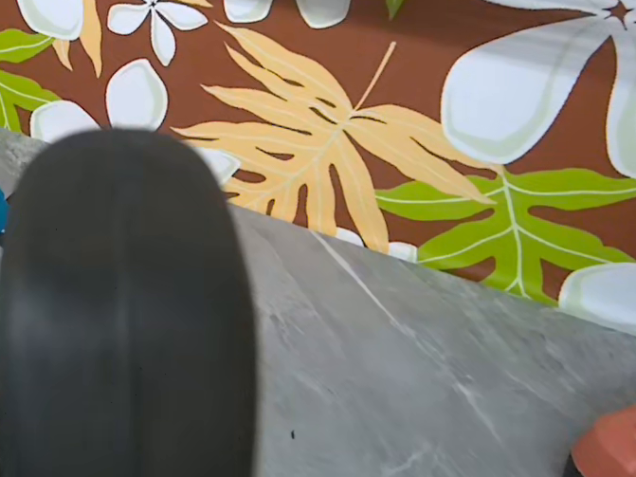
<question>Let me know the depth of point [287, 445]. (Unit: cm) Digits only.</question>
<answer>43.7</answer>
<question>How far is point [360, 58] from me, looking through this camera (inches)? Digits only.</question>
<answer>21.6</answer>
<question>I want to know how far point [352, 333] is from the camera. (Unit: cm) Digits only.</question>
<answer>52.6</answer>
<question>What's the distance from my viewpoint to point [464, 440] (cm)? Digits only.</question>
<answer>48.1</answer>
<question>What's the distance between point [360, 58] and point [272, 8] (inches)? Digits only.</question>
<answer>3.2</answer>
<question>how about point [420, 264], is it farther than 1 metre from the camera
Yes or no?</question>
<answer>No.</answer>
